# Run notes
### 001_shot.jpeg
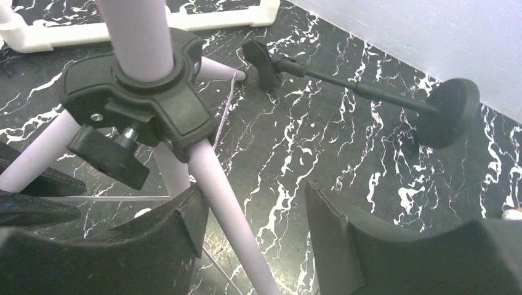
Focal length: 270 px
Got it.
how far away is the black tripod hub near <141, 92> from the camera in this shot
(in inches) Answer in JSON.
{"answer_in": 4.0}

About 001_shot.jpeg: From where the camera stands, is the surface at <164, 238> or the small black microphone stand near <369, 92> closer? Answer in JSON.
{"answer": "surface at <164, 238>"}

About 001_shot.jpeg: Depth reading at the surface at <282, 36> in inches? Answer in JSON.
{"answer_in": 19.6}

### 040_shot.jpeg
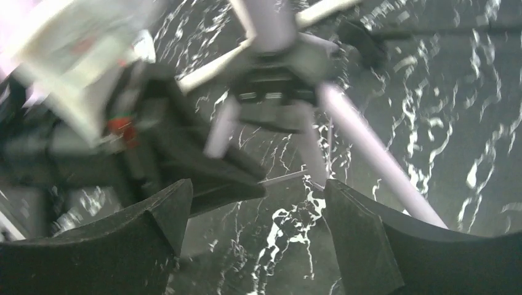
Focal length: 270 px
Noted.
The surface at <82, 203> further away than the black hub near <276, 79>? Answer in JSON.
{"answer": true}

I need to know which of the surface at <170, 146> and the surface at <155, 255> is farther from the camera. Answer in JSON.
{"answer": "surface at <170, 146>"}

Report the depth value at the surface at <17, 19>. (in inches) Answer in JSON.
{"answer_in": 3.8}

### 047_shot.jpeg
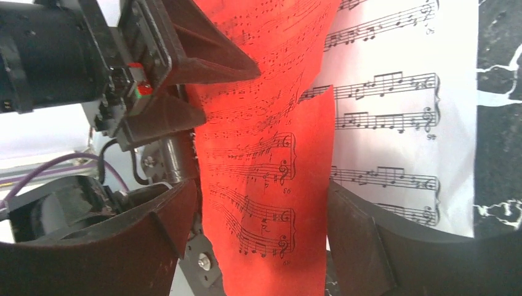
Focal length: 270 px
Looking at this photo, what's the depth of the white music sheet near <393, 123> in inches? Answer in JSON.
{"answer_in": 5.8}

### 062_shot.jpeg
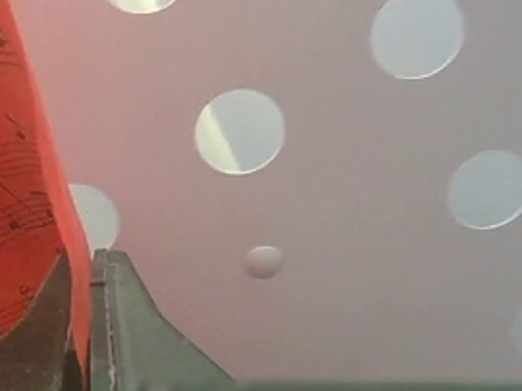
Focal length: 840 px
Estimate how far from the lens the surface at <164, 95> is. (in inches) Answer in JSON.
{"answer_in": 7.2}

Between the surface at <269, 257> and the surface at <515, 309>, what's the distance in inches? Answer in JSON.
{"answer_in": 2.5}

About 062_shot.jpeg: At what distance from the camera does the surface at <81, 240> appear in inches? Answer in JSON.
{"answer_in": 5.5}

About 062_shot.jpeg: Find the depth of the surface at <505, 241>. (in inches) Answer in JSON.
{"answer_in": 8.4}

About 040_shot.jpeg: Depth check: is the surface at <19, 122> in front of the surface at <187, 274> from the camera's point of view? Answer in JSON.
{"answer": true}

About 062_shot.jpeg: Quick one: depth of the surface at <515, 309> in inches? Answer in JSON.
{"answer_in": 8.7}

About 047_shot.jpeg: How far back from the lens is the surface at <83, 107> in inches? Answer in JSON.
{"answer_in": 7.6}

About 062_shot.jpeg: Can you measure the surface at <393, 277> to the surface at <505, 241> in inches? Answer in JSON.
{"answer_in": 1.1}

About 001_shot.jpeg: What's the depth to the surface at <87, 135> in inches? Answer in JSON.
{"answer_in": 3.7}

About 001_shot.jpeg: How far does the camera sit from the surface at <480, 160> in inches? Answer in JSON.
{"answer_in": 17.8}

